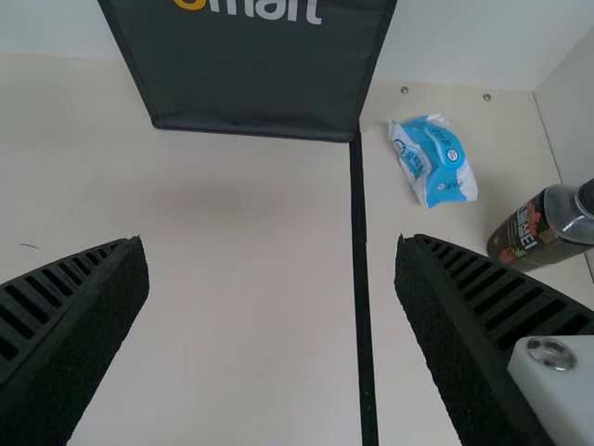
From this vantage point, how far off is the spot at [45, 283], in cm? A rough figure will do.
~8 cm

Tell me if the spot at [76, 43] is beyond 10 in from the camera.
Yep

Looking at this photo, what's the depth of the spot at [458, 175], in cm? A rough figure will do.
~47 cm

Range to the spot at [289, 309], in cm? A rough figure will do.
~43 cm

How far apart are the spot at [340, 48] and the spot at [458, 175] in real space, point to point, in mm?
~219 mm

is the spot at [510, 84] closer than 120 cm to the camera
Yep

